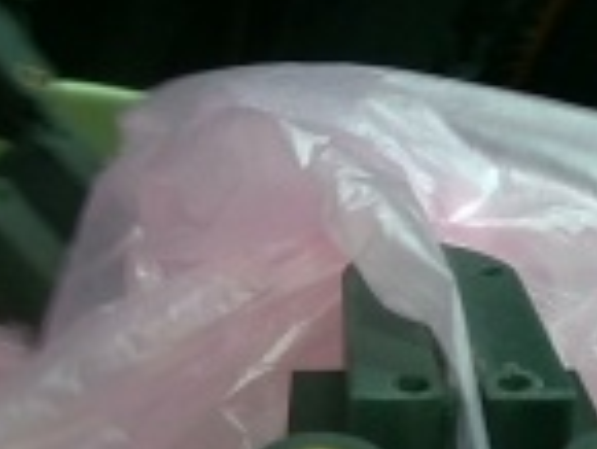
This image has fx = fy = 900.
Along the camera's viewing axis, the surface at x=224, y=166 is 15.4 centimetres out.
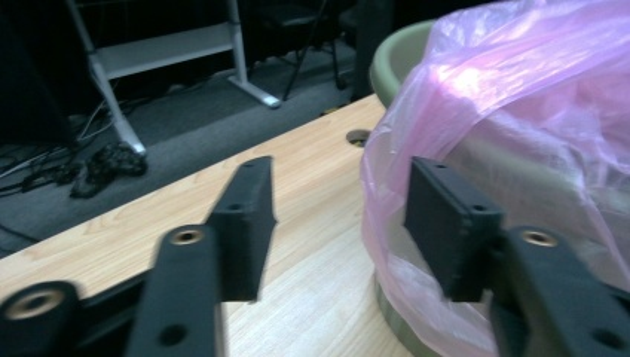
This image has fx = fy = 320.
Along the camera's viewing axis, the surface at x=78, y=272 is 29.2 centimetres out.
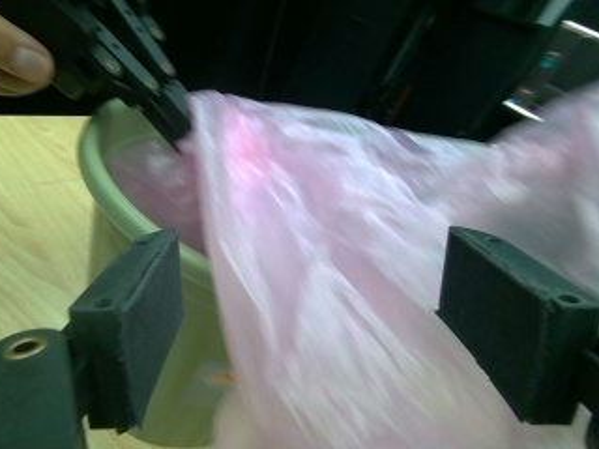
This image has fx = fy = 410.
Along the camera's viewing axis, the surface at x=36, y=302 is 33.4 centimetres out.
